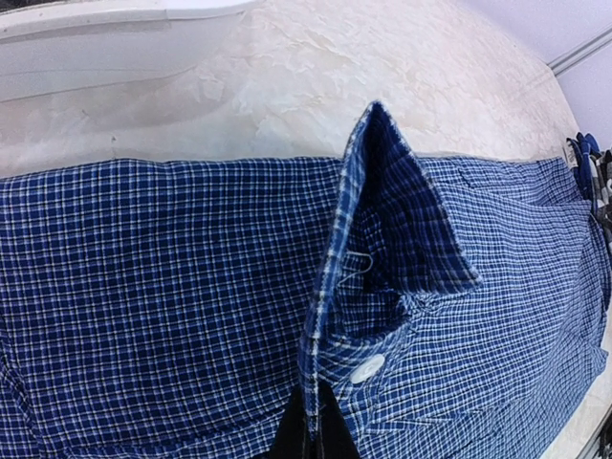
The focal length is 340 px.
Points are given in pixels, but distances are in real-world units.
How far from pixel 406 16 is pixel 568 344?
42.1 centimetres

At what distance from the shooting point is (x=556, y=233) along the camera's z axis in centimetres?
30.5

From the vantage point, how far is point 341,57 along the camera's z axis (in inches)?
10.09

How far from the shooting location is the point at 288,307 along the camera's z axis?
17.1 cm

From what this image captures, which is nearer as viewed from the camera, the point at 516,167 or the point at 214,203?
the point at 214,203

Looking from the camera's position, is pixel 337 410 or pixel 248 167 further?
pixel 248 167

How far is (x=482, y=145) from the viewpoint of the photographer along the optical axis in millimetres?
313

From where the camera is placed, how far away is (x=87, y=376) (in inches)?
4.74

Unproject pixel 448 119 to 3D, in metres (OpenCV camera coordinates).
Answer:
(0.137, -0.108, 0.297)

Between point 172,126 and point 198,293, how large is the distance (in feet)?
0.321

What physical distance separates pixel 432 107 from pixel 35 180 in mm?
312

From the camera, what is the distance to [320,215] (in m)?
0.194

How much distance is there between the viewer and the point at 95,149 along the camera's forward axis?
158mm

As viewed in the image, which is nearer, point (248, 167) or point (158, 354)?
point (158, 354)

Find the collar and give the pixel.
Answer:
(392, 211)

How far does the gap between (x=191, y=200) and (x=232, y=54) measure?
12.4 cm

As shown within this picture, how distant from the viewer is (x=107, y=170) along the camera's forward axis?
0.437 ft

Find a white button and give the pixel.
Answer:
(368, 367)

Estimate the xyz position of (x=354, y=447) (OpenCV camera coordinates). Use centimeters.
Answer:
(1.0, 4.6, 6.2)
